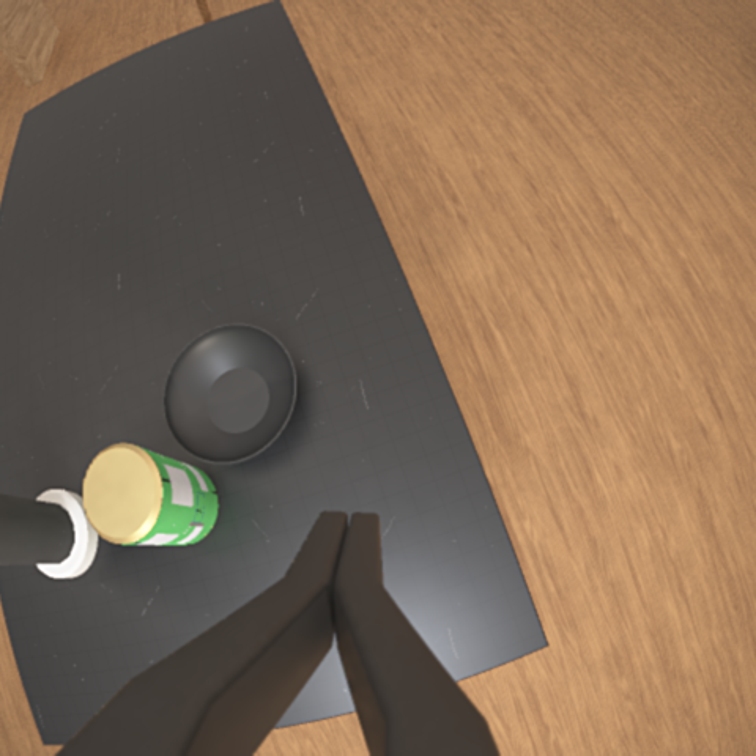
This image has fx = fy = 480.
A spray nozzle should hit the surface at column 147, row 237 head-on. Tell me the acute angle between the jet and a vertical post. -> 0°.
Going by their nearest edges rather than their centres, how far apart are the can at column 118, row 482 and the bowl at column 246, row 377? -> 1.0 cm.
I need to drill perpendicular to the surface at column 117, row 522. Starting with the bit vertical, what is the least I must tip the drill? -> 0°.
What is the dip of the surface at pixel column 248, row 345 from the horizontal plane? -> 38°.
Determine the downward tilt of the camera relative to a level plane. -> 71°.
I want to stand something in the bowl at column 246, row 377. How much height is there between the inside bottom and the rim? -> 2.8 cm.
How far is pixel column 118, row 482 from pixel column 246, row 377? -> 16.5 cm.
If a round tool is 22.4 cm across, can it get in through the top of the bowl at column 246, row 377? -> No.
